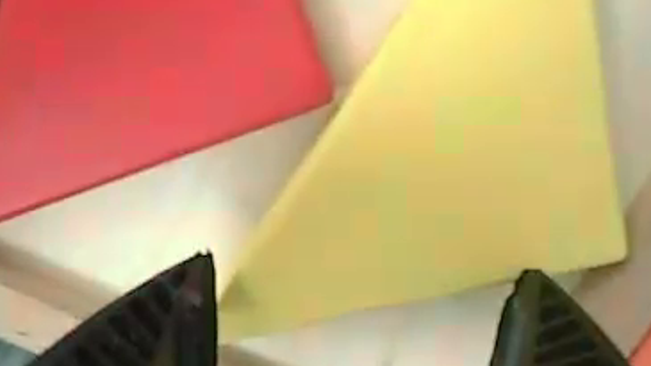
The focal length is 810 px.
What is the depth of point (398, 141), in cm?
12.3
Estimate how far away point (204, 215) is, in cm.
13.4
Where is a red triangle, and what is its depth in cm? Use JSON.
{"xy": [150, 38], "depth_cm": 12.0}
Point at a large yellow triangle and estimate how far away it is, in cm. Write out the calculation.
Pixel: (461, 172)
Edge pixels: (380, 52), (619, 204)
Apparent size = √((619 − 380)² + (204 − 52)²) = 283 px
Actual size ≈ 4.3 cm
Depth = focal length × actual size / apparent size = 810 × 4.3 / 283 = 12.3 cm
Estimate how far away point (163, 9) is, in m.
0.12
